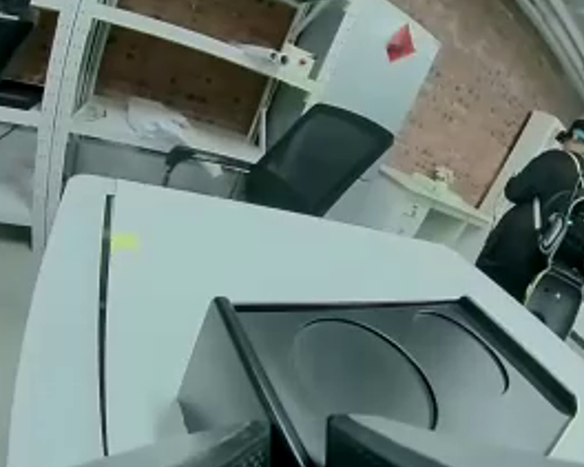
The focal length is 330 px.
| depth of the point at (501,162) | 3.27 metres |
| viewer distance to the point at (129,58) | 1.63 metres |
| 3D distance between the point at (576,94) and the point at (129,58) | 4.68 metres |
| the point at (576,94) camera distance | 3.22 metres |
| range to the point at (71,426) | 0.15 metres |
